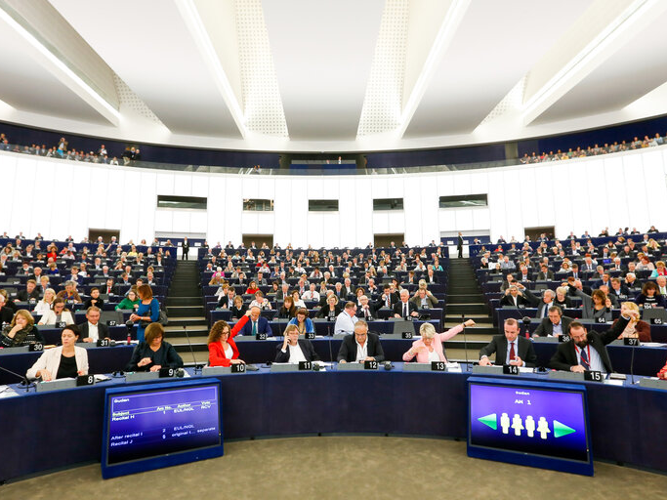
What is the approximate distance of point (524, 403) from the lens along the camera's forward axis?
3.73m

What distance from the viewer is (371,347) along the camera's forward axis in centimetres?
511

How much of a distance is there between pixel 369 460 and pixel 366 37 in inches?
486

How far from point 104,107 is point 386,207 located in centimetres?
1405

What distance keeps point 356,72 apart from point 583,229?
12.8 meters

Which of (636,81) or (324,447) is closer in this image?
(324,447)

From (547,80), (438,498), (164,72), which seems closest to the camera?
(438,498)

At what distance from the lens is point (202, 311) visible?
10.8m

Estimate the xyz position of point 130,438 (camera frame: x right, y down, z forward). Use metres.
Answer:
(-1.82, 1.69, 3.63)

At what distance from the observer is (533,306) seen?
810cm

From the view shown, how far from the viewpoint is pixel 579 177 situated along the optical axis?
18.9 meters

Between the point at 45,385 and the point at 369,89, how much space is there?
713 inches

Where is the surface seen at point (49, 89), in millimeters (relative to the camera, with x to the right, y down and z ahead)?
(-11180, -6321, 15976)

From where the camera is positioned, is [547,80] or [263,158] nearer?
[547,80]

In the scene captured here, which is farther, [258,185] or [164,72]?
[258,185]

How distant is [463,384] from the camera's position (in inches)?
164

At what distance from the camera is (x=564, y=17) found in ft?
36.9

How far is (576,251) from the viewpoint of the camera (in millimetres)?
12930

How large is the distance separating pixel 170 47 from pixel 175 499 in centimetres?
1311

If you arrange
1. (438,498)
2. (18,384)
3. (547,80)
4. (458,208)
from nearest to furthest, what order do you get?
(438,498) < (18,384) < (547,80) < (458,208)

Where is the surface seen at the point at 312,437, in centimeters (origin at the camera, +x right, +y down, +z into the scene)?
(-23, 202, 438)

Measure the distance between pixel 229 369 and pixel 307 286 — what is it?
6.79 metres

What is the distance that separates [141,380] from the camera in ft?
12.9
